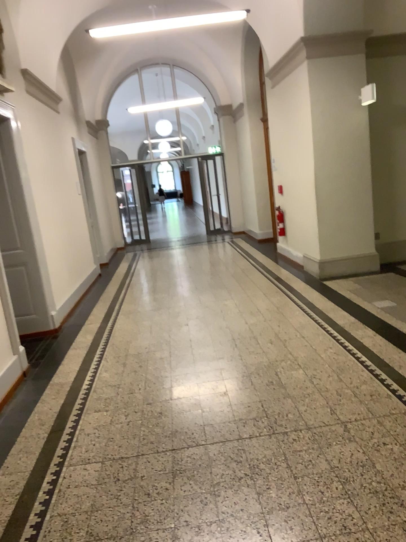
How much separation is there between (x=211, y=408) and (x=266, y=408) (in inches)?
14.3

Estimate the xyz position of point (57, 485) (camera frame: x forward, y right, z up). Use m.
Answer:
(2.40, -0.78, -1.14)

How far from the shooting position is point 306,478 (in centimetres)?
221

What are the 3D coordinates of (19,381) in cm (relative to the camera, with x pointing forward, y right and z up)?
(376, -153, -93)

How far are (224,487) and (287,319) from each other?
247 centimetres

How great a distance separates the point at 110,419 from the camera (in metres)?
3.01

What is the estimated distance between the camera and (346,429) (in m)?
2.56

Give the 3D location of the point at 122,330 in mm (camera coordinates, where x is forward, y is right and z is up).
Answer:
(4824, -865, -648)

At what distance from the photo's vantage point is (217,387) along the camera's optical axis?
328 centimetres

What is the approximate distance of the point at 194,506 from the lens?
2127 millimetres

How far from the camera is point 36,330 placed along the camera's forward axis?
15.8 feet

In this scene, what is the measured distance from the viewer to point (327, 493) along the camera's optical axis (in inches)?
82.8

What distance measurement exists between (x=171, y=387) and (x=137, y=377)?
0.38 meters

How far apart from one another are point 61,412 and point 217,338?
160 centimetres

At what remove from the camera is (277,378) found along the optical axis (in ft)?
10.8

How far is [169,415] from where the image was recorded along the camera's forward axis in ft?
9.76

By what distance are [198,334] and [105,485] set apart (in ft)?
7.11

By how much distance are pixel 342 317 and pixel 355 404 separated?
65.8 inches
